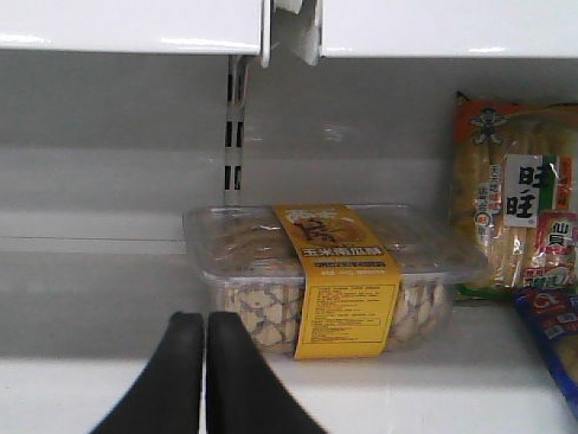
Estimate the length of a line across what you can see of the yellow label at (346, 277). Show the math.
Real size ≈ 7.2 cm
Endpoints: (306, 283), (399, 270)
Size in pixels = sqrt((399 - 306)^2 + (283 - 270)^2) = 94 px
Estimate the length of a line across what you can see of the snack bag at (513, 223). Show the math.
Real size ≈ 18.7 cm
Endpoints: (510, 292), (521, 104)
Size in pixels = sqrt((521 - 510)^2 + (292 - 104)^2) = 188 px
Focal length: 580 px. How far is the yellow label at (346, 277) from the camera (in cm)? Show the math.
Distance = focal length * real size / size in pixels = 580 * 7.2 / 94 = 44.4 cm
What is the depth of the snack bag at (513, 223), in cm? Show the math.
Distance = focal length * real size / size in pixels = 580 * 18.7 / 188 = 57.7 cm
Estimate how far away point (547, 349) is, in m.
0.494
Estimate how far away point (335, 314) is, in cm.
46.2
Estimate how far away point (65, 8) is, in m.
0.254
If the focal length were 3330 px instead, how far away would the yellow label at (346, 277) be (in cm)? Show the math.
Distance = focal length * real size / size in pixels = 3330 * 7.2 / 94 = 255.1 cm
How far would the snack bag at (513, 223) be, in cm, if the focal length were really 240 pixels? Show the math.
Distance = focal length * real size / size in pixels = 240 * 18.7 / 188 = 23.9 cm
